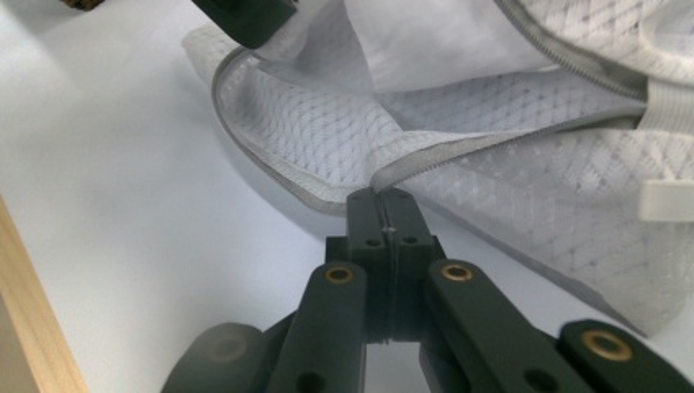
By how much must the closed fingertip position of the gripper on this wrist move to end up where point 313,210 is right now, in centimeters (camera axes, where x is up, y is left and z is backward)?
(0.0, 2.3, -4.0)

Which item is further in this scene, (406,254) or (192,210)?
(192,210)

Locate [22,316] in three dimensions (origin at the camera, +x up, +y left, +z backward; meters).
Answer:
(-0.055, 0.148, -0.162)

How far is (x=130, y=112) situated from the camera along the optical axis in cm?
20.5

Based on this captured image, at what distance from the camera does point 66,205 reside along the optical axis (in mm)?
185

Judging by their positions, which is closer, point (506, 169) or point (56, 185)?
point (506, 169)

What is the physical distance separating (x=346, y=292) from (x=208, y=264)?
0.357 ft

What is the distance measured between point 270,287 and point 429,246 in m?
0.086

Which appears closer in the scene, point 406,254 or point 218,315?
point 406,254

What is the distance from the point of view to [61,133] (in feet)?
0.686

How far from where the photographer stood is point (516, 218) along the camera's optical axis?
0.361ft

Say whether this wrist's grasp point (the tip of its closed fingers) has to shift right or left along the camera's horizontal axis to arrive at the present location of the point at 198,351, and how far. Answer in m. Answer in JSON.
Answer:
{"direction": "left", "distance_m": 0.031}

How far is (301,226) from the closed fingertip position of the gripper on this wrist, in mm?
48

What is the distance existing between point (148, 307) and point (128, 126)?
107 millimetres

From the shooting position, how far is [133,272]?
0.161 metres

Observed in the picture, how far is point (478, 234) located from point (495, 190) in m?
0.030

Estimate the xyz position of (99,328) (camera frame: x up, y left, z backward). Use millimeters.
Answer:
(-57, 107, -152)

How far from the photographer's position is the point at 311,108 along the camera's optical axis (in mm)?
154

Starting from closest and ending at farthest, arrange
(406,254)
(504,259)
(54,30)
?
(406,254)
(504,259)
(54,30)

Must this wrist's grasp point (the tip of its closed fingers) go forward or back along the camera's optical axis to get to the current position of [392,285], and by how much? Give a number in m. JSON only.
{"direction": "back", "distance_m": 0.033}

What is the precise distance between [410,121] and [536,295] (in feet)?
0.249

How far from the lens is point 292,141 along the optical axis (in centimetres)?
16.3

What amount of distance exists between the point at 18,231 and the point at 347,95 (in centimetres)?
18.5

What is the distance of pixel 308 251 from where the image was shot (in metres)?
0.147

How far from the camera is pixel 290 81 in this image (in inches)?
6.29

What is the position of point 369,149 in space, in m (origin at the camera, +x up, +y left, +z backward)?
(0.017, -0.008, -0.133)

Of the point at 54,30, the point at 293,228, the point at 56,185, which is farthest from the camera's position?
the point at 54,30
